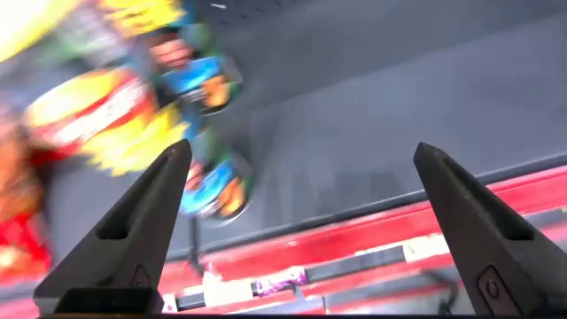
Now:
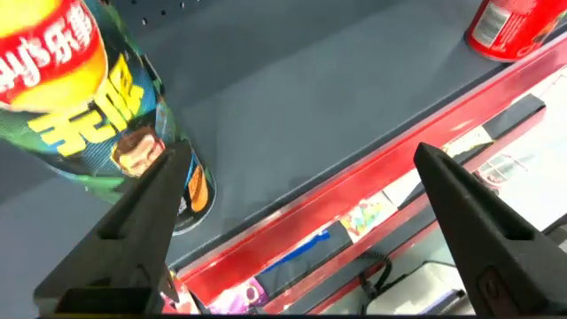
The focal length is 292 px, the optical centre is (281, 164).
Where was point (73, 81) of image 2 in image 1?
[119, 132]
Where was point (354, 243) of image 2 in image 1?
[409, 261]
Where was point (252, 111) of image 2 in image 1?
[306, 127]
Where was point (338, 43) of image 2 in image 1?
[420, 70]
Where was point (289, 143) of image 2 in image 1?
[327, 169]
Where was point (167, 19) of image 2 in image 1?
[262, 16]
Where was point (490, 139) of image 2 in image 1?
out of view
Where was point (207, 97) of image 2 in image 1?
[273, 104]
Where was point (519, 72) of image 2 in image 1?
out of view
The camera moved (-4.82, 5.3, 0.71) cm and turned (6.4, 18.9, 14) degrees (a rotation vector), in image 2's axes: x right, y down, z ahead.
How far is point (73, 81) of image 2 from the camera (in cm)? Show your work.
Match in image 1: (119, 132)
Lens distortion: small
Without the rotation = (119, 132) rotated by (-6.4, -18.9, -14) degrees = (-42, 227)
Shift in y = 227 - 81 = 146 px
Pixels from centre = 227 - 164 = 63 px
Depth = (focal length · move down - pixels from centre · move ahead) / shift = (292 · 5.3 - 63 · 0.71) / 146 = (1547.6 - 44.73) / 146 = 1502.87 / 146 = 10.3 cm
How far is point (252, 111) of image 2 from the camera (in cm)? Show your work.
Match in image 1: (306, 127)
Lens distortion: small
Without the rotation = (306, 127) rotated by (-6.4, -18.9, -14) degrees = (203, 166)
Shift in y = 166 - 111 = 55 px
Pixels from centre = 166 - 164 = 2 px
Depth = (focal length · move down - pixels from centre · move ahead) / shift = (292 · 5.3 - 2 · 0.71) / 55 = (1547.6 - 1.42) / 55 = 1546.18 / 55 = 28.1 cm
